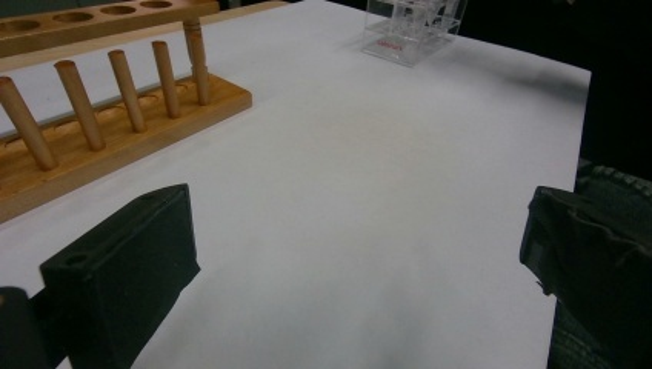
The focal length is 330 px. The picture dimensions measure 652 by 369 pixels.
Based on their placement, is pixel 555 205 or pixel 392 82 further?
pixel 392 82

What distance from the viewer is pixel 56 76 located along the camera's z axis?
33.2 cm

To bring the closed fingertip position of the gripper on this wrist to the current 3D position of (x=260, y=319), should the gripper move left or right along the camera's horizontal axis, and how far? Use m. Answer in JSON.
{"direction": "left", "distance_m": 0.042}

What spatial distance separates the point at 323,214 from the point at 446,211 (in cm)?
8.6

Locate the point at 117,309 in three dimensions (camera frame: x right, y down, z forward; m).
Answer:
(-0.039, 0.023, 0.062)

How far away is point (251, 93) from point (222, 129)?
0.073 metres

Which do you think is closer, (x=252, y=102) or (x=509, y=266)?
(x=509, y=266)

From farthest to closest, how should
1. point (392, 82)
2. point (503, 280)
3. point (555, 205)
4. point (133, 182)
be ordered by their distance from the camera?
point (392, 82)
point (133, 182)
point (503, 280)
point (555, 205)

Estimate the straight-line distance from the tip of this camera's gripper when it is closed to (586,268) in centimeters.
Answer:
6.4

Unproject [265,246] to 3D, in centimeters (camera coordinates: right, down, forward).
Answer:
(-3.6, 3.6, 19.8)

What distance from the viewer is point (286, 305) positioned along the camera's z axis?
0.171 meters

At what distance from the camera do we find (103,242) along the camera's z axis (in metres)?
0.062

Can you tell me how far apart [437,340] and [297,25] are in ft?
1.638

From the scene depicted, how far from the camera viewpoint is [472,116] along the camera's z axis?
13.58 inches

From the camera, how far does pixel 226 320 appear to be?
16.2 cm

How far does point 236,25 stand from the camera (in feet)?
1.654

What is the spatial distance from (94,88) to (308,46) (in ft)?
0.857

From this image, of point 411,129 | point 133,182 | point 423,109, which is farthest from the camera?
point 423,109

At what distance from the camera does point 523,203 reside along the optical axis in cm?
24.4

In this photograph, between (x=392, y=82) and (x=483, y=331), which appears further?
(x=392, y=82)

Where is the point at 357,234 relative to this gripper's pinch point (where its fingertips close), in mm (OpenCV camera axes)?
(10, 24, 96)

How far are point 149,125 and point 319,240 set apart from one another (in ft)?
0.534

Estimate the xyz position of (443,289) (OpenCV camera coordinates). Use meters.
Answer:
(0.065, 0.058, 0.184)

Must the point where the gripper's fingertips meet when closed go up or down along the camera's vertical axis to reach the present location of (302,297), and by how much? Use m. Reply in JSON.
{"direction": "down", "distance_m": 0.051}

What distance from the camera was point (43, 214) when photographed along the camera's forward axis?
201 millimetres

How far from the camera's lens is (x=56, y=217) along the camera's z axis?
7.88 inches

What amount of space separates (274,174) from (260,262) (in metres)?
0.079
